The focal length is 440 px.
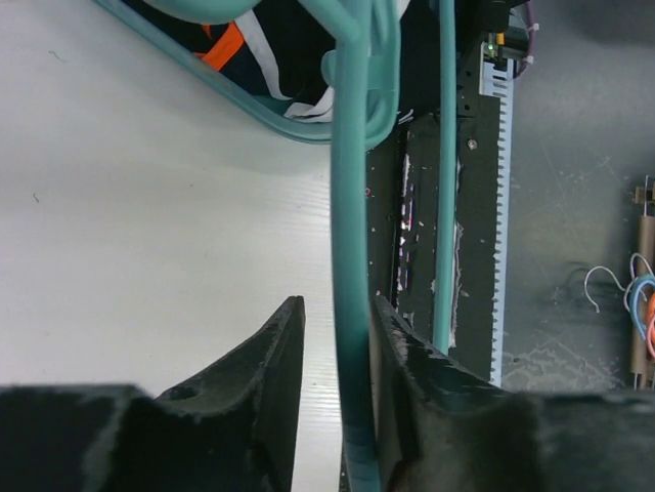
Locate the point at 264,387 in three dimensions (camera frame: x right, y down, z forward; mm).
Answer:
(-11, 24, 75)

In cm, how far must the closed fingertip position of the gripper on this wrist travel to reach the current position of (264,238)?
30.8

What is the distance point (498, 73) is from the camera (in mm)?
515

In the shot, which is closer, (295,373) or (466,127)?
(295,373)

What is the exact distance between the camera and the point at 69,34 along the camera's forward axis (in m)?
0.43

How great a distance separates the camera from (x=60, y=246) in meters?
0.41

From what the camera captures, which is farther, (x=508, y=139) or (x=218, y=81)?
(x=508, y=139)

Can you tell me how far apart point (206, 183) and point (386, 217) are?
0.633 ft

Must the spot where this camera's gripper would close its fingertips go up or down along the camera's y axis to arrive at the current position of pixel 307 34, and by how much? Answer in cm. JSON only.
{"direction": "up", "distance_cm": 20.2}

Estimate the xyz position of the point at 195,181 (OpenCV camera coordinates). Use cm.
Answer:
(-12.9, -6.3, 44.0)

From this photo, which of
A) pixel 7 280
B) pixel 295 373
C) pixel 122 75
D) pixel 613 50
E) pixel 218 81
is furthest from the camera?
pixel 613 50

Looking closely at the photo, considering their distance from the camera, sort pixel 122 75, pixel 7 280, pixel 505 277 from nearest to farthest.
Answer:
1. pixel 7 280
2. pixel 122 75
3. pixel 505 277

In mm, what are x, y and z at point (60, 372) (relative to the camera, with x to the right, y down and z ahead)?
(-240, 114, 402)

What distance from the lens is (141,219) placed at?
0.43m

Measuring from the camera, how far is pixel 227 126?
0.45m

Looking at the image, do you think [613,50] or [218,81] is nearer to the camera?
[218,81]

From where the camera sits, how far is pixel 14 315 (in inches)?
15.69

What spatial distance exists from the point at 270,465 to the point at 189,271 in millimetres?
375

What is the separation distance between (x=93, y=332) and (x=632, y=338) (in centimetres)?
58.9

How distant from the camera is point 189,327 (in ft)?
1.40

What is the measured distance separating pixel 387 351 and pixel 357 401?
3.4cm

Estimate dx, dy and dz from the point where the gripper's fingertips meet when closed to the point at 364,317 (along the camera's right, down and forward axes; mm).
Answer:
(8, 0, -29)

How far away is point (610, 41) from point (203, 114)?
0.51 m

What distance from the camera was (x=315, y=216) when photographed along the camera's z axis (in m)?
0.46

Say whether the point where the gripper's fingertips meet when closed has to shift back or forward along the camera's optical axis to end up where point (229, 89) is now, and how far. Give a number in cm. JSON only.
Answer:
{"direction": "forward", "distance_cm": 21.8}

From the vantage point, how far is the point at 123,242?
1.383 ft

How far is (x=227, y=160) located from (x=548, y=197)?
367 mm
